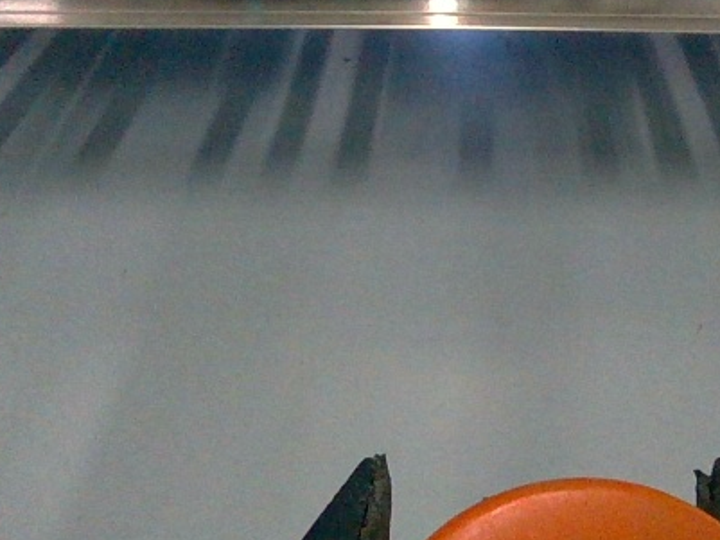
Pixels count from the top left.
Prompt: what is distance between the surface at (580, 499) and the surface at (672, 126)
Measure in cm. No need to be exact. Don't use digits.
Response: One hundred four centimetres

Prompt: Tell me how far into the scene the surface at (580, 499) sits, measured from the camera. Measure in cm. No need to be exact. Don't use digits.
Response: Seven centimetres

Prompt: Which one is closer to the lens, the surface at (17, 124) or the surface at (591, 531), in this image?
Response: The surface at (591, 531)

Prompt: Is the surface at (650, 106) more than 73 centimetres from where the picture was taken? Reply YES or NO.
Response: YES

